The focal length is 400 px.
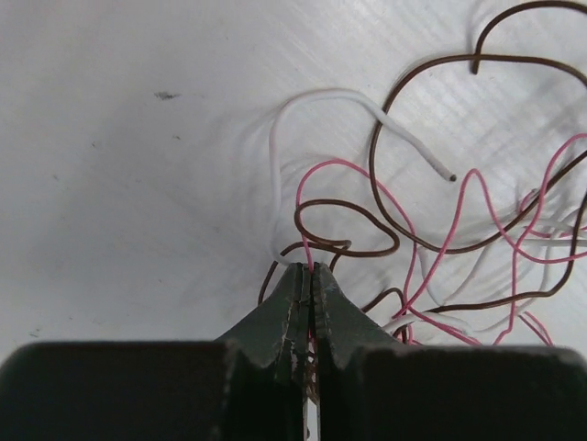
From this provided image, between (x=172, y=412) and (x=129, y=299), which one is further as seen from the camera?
(x=129, y=299)

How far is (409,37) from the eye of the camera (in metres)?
0.12

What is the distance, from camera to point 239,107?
0.13 m

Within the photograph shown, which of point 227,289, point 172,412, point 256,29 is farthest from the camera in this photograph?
point 227,289

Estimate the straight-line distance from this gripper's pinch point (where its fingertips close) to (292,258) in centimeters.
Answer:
1.5

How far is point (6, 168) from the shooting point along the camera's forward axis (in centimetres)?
14.1

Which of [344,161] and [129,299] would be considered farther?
[129,299]

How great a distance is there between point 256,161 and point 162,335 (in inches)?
3.74

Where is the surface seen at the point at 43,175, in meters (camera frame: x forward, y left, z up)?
(0.142, 0.086, 0.015)

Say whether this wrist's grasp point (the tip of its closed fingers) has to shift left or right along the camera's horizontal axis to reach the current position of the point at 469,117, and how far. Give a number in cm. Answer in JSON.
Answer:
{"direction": "right", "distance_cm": 5.2}

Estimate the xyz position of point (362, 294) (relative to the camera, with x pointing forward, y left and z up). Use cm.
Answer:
(17.1, -3.0, -3.2)

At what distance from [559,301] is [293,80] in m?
0.16

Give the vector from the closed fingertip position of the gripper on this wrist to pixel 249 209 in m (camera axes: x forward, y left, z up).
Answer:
(0.001, 0.024, 0.024)

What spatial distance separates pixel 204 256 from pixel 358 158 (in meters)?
0.07

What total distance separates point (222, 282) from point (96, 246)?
0.163 ft

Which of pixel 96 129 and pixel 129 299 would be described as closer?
pixel 96 129

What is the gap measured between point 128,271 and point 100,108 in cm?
6.5

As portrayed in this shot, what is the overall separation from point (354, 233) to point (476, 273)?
59mm

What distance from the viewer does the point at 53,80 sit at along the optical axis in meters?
0.13

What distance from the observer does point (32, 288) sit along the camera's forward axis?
167 millimetres

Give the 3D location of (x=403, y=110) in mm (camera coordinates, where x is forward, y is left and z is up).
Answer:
(131, -37, 37)

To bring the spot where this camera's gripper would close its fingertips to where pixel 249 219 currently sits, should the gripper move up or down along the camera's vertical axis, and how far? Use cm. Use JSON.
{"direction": "up", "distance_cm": 2.0}

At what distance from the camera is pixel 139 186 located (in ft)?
0.47

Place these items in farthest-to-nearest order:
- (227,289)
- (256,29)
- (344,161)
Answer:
1. (227,289)
2. (344,161)
3. (256,29)

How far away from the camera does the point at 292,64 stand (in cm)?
12.4

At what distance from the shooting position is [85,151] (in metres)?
0.14

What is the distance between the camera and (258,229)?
15.4cm
